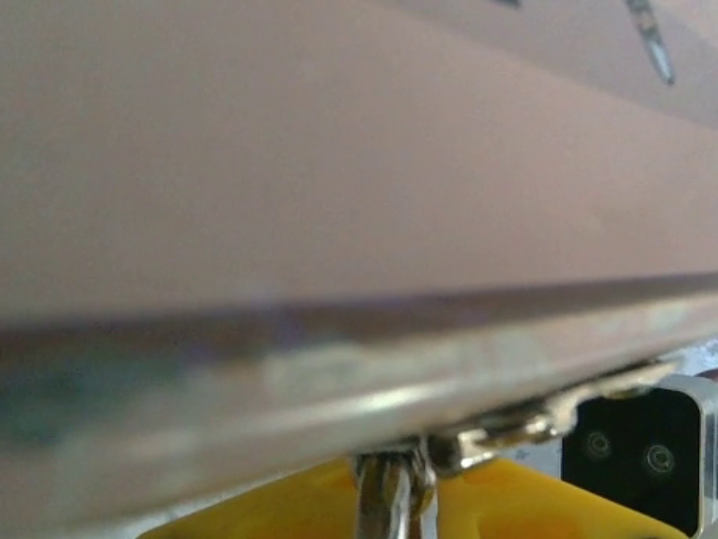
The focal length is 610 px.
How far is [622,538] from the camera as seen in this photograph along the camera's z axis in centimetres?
6.2

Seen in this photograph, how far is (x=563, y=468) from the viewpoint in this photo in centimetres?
18.9

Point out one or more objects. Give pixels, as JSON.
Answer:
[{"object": "pink box", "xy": [357, 106]}, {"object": "silver shackle", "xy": [385, 535]}]

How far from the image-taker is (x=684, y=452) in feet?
0.537

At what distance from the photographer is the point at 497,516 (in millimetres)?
70

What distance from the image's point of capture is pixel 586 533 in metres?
0.063

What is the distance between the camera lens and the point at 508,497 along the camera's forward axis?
72mm

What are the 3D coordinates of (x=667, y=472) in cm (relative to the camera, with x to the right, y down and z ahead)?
(8.6, 5.7, 16.7)

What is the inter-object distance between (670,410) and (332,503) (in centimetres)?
13.1

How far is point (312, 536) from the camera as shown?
7.0 cm

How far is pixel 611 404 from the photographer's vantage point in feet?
0.588

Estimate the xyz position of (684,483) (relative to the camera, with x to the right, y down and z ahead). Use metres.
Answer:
(0.089, 0.059, 0.164)
